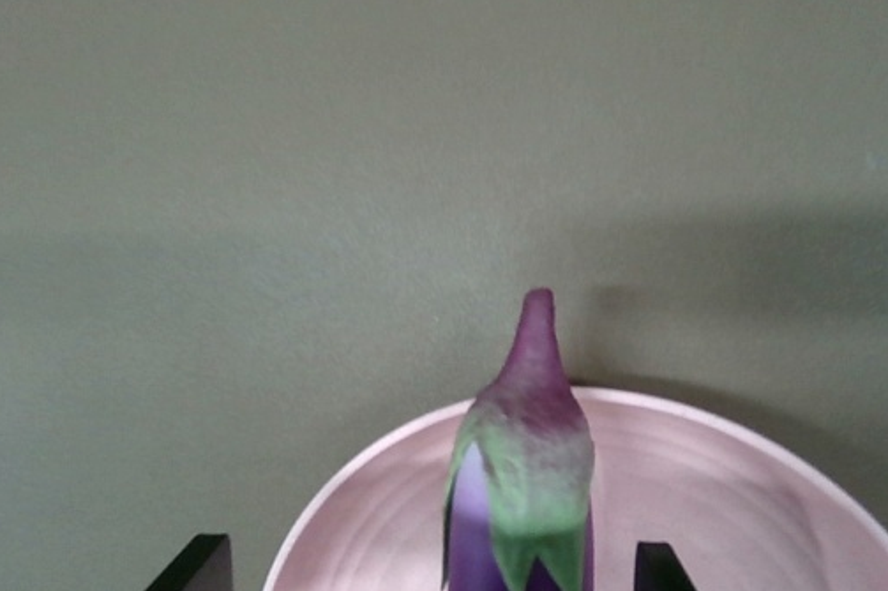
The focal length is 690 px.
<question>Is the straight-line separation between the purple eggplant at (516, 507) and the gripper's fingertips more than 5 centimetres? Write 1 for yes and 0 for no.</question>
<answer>0</answer>
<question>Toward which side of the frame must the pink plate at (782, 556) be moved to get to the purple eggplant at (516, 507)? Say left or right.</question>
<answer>Left</answer>
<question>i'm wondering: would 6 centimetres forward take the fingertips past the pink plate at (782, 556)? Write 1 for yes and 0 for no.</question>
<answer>1</answer>
